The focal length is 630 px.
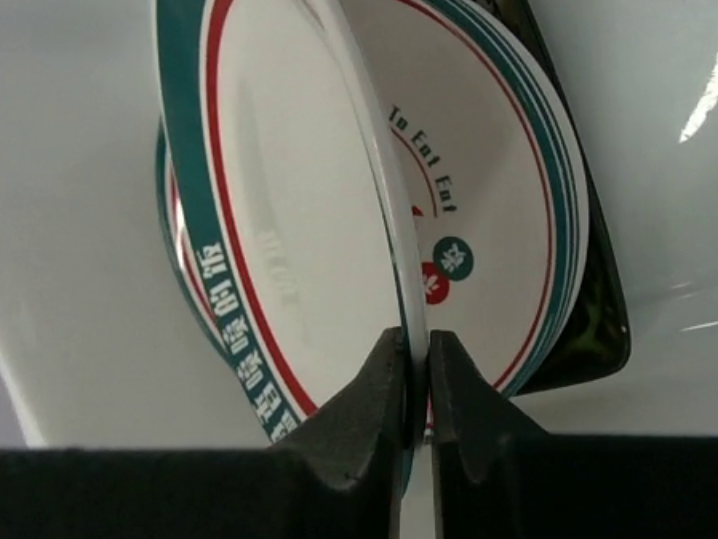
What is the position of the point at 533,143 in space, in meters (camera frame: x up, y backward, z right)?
(0.046, -0.221, 0.063)

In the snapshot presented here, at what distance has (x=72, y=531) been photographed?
3.4 centimetres

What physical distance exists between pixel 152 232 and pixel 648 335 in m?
0.251

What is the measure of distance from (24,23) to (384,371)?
0.935 feet

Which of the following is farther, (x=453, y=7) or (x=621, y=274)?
(x=621, y=274)

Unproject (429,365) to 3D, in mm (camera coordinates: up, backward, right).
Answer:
(-20, -129, 15)

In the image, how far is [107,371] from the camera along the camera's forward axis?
308 mm

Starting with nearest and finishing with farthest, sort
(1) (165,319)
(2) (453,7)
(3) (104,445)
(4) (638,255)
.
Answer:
(2) (453,7) → (4) (638,255) → (3) (104,445) → (1) (165,319)

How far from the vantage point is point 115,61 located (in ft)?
1.121

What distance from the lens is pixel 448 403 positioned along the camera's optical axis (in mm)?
102

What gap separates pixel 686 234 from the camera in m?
0.247

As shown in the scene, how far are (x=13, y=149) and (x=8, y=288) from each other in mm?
66

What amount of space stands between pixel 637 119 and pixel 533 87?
59 millimetres

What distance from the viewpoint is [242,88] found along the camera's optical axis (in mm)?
212

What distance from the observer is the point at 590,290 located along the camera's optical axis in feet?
0.796

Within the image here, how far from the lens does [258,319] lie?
0.807ft

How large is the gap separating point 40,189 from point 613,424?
0.957ft

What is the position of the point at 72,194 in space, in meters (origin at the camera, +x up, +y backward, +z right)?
(0.037, -0.319, -0.139)

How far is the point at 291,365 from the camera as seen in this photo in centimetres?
23.6

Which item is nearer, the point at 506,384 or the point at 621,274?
the point at 506,384

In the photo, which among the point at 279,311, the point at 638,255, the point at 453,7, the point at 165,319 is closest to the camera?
the point at 453,7

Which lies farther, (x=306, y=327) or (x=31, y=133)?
(x=31, y=133)

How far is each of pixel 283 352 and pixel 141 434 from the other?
11.3cm
